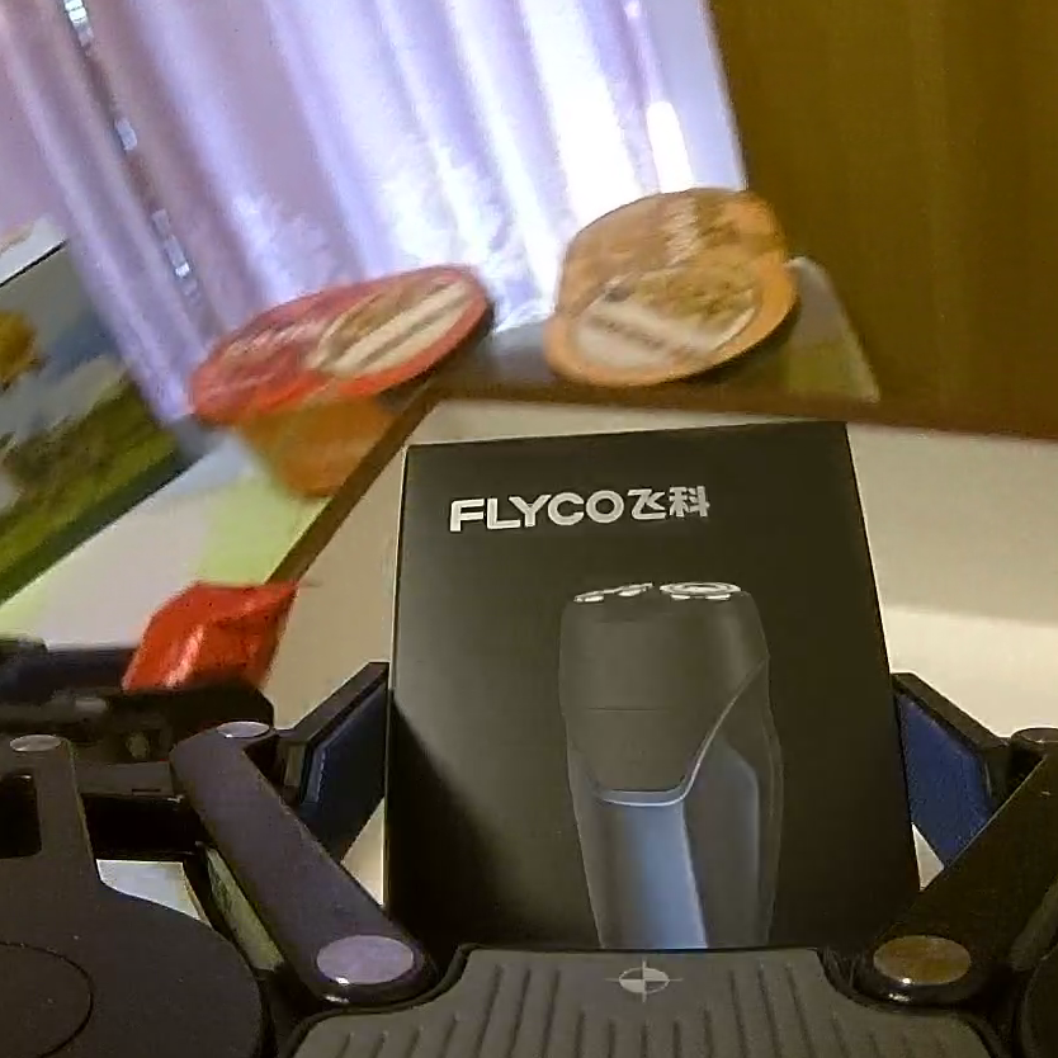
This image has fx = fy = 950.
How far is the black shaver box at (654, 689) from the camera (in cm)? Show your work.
True size ~ 6.6 cm
Opposite edges: (394, 696), (889, 684)
Size in the image = sqrt((889 - 394)**2 + (696 - 684)**2) = 495 px
Distance from the camera = focal length * true size / size in the image = 950 * 6.6 / 495 = 12.7 cm
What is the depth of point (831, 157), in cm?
61.3
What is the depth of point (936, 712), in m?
0.113
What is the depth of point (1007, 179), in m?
0.631
